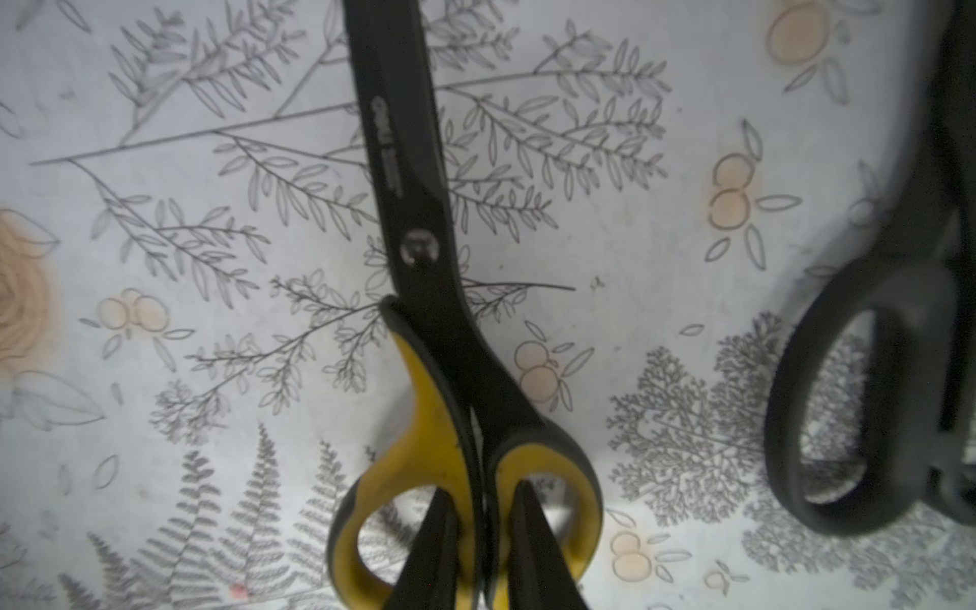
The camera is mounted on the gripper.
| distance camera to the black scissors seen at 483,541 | 84 mm. |
